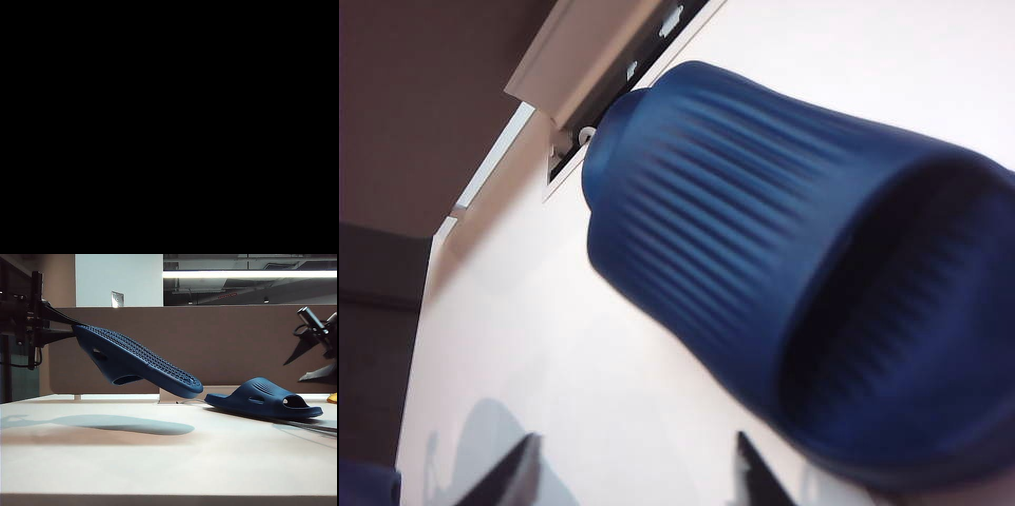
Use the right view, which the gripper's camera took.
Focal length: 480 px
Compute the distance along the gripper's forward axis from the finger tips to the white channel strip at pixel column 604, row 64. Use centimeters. 41.2 cm
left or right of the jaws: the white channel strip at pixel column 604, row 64 Left
